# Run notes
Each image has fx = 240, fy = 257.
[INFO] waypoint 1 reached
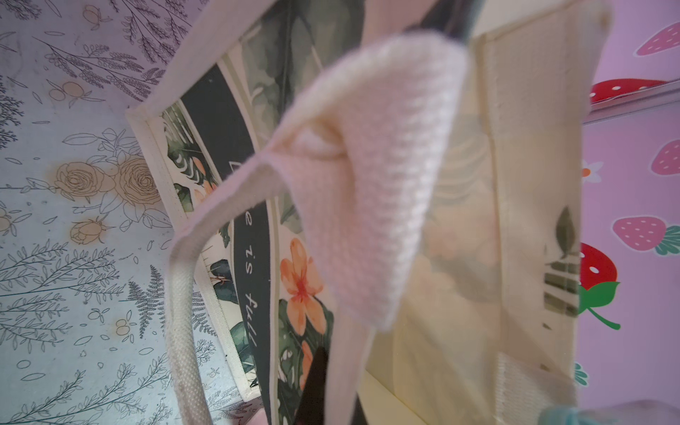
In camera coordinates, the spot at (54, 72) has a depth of 184 millimetres.
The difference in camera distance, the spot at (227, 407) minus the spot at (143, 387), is 42 millimetres.
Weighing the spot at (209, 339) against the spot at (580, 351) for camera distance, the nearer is the spot at (209, 339).
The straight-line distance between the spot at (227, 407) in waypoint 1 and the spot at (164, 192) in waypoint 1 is 219 millimetres.
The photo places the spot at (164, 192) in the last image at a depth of 212 millimetres.
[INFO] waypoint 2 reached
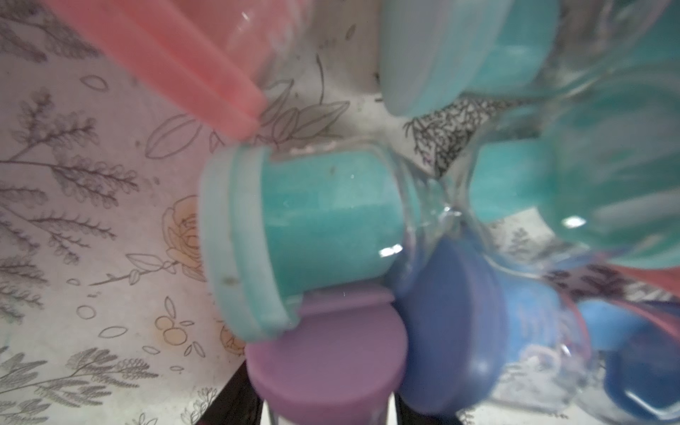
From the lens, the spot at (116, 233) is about 79 millimetres away.
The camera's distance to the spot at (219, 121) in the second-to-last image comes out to 129 millimetres.
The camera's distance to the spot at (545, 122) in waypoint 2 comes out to 62 millimetres.
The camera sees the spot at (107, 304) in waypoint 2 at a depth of 86 millimetres.
